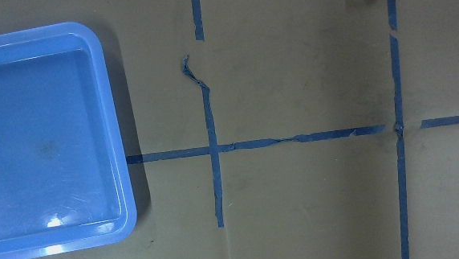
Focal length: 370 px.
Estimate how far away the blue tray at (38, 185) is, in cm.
43.3
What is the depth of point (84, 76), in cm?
45.6
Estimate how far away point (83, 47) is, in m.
0.438
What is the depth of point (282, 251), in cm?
48.9
